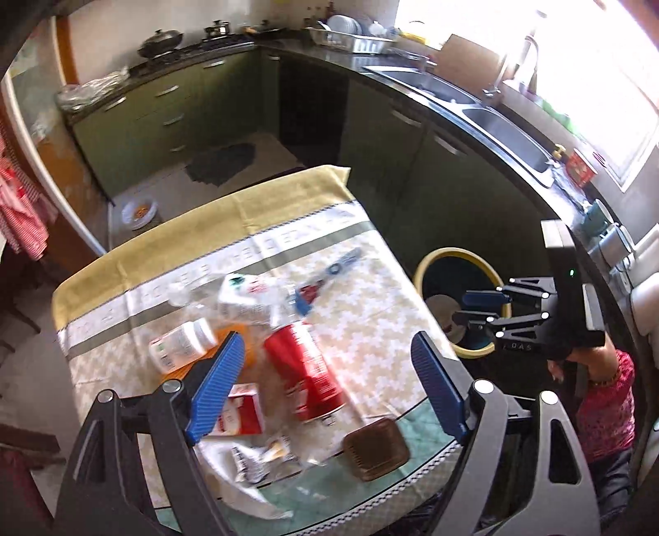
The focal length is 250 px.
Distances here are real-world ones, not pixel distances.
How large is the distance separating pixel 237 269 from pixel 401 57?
138.2 centimetres

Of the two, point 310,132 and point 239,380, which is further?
point 310,132

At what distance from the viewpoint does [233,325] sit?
0.295m

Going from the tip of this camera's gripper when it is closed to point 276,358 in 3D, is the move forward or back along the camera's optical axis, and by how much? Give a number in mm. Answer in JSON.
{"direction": "forward", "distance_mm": 133}

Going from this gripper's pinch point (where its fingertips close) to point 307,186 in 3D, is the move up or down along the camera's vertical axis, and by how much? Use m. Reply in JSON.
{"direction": "up", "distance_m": 0.188}

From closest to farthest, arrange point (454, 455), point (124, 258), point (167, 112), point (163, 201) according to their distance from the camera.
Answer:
point (454, 455)
point (124, 258)
point (167, 112)
point (163, 201)

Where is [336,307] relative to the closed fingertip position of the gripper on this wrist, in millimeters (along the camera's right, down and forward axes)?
(13, 17, 221)

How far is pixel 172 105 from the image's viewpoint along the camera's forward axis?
42.81 inches

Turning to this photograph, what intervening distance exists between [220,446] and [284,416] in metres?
0.090

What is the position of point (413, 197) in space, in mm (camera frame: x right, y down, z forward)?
(320, -270, 876)

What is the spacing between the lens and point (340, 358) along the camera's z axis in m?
0.315

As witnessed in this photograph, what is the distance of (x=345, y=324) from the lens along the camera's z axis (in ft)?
1.116

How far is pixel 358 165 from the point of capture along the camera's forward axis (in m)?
1.050

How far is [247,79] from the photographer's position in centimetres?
124.9

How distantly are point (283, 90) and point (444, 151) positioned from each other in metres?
1.064

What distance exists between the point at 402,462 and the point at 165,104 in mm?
1816

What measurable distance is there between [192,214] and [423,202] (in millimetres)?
753

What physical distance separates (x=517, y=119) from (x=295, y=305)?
1.163 m

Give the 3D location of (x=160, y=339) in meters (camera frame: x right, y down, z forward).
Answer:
(-0.200, 0.083, 0.248)

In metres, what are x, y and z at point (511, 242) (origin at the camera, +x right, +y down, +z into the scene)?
(0.542, -0.081, 0.598)

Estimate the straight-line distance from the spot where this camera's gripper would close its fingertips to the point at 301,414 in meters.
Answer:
0.156

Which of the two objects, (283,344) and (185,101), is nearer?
(283,344)

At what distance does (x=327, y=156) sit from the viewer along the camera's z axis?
1.210 m

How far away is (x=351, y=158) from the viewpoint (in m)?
1.060

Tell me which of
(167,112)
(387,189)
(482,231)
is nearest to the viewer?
(482,231)

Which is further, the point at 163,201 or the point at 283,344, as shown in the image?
the point at 163,201

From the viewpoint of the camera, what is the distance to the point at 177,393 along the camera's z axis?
71mm
